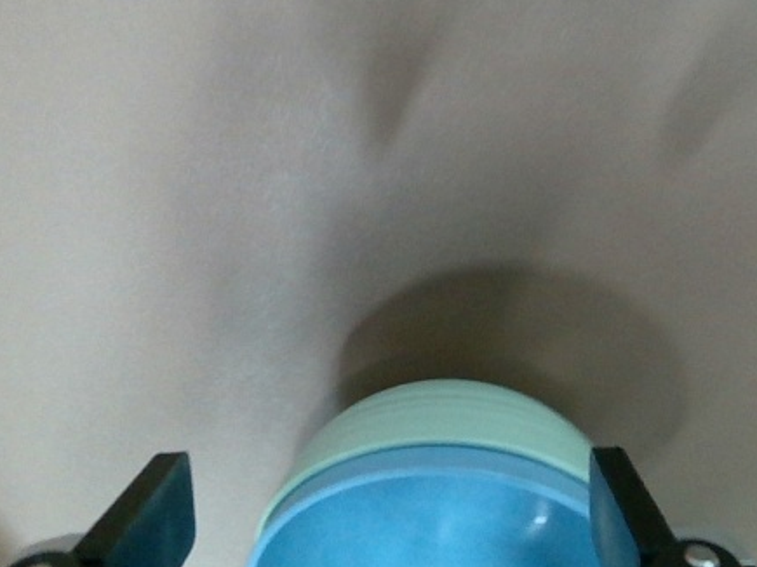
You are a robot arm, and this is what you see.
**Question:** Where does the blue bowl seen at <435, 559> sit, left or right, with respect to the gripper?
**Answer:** Confirmed: right.

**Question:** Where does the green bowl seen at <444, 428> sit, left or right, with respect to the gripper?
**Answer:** Confirmed: right.

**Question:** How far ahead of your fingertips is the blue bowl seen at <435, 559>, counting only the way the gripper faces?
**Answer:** 9.2 cm or so.

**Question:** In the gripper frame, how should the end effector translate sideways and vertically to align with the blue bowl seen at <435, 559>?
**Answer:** It's 1.0 cm to the right and 8.8 cm down.

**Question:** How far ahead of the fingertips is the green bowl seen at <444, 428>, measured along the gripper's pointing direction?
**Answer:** The green bowl seen at <444, 428>: 3.6 cm.

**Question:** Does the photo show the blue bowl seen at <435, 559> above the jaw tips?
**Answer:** No.

